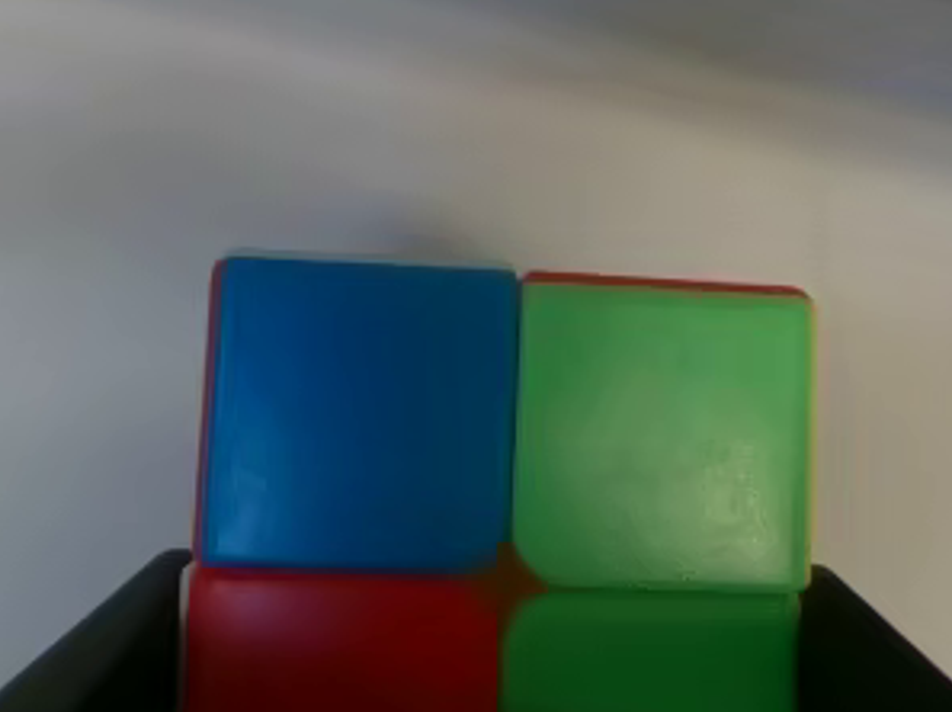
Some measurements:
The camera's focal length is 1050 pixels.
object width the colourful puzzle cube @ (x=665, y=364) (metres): 0.025
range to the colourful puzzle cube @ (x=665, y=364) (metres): 0.091
